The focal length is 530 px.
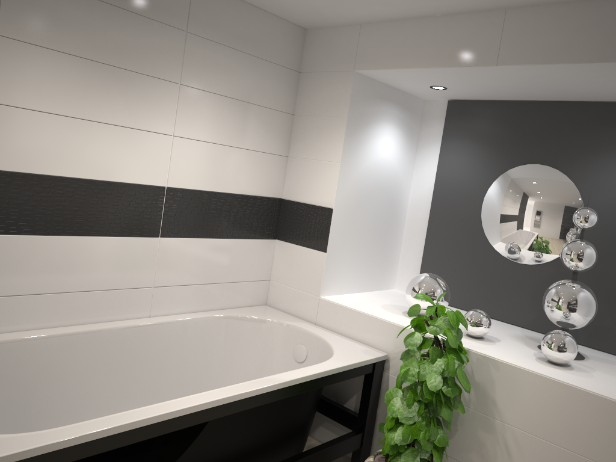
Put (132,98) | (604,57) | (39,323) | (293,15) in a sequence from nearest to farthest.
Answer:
(604,57) → (39,323) → (132,98) → (293,15)

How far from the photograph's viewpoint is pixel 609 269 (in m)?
2.97

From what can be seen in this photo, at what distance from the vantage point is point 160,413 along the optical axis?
1.87 meters

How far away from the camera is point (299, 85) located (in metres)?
3.52

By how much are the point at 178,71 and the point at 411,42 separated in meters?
1.29

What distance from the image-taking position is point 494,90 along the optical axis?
318cm

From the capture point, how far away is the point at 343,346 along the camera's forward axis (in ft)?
9.69

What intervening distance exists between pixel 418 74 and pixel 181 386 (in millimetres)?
2239

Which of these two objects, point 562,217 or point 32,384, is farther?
point 562,217

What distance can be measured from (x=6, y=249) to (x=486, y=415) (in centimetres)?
235

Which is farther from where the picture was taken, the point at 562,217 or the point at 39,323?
the point at 562,217

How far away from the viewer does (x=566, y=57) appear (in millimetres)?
2403

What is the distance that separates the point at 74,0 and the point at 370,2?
145cm

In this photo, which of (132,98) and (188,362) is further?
(188,362)

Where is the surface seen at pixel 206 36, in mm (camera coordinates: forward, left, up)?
(2948, 561, 976)

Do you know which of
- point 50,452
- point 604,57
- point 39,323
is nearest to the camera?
point 50,452

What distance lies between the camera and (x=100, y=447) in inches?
68.4

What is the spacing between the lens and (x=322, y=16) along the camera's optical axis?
3178mm

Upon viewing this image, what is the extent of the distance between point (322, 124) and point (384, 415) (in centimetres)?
176

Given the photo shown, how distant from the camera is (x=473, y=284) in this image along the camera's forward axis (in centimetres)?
350

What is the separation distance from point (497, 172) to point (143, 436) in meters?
2.60

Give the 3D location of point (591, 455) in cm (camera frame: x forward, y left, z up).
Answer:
(226, -120, -103)

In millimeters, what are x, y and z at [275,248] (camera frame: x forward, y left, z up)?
(3590, 221, -237)
